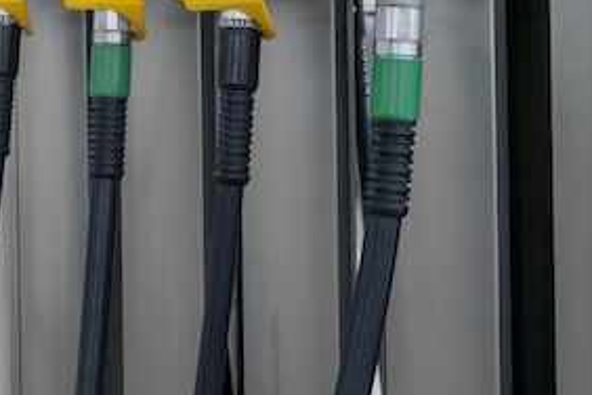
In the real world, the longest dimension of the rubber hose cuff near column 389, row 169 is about 0.10 metres.
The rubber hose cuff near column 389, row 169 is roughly 0.05 metres across.
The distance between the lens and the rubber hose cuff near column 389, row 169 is 2.35 metres.
